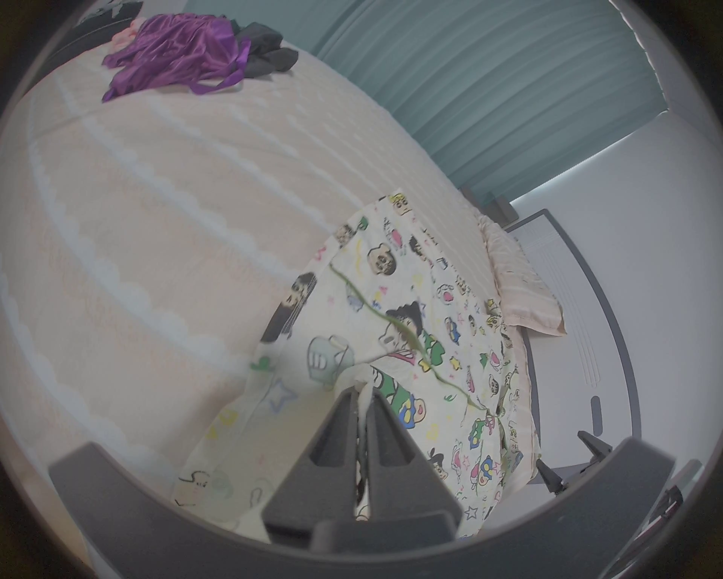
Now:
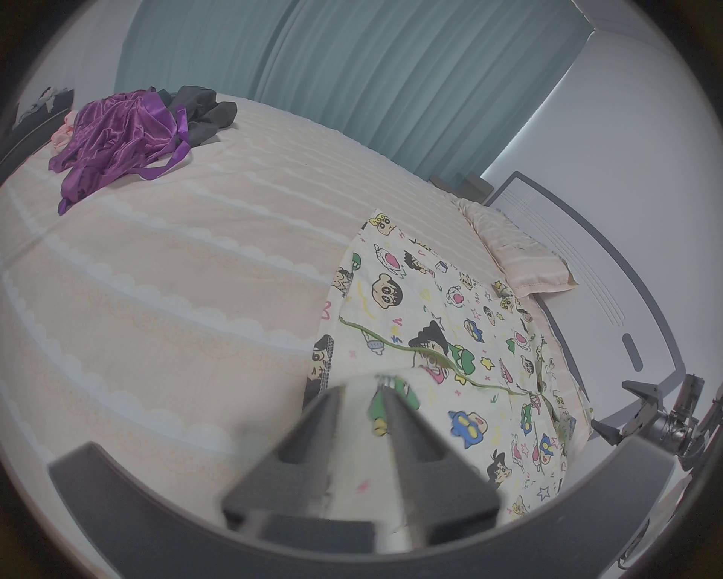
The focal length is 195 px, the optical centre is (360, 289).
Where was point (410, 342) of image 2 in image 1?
[388, 311]
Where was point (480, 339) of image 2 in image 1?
[456, 341]
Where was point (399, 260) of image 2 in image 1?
[403, 240]
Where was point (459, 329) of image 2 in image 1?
[439, 322]
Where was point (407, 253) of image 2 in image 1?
[413, 238]
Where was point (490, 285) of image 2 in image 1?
[483, 300]
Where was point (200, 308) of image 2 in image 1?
[205, 210]
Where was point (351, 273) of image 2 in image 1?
[355, 231]
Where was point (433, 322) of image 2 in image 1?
[415, 303]
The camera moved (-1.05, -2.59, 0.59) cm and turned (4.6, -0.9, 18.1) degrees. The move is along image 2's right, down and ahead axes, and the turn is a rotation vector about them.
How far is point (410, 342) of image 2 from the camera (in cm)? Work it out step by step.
Same point in image 1: (388, 311)
Lens distortion: small
Without the rotation = (388, 311) rotated by (-4.6, 0.9, -18.1) degrees = (399, 316)
Parallax in y = 316 - 342 = -26 px
Pixels from centre = 316 - 289 = 27 px
Depth = (focal length × move down - pixels from centre × move ahead) / parallax = (195 × (-2.59) - 27 × 0.59) / (-26) = (-505.05 - 15.93) / (-26) = -520.98 / (-26) = 20.0 cm
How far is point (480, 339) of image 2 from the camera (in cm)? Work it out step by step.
Same point in image 1: (456, 341)
Lens distortion: too large to triangulate
Estimated depth ≈ 26.8 cm
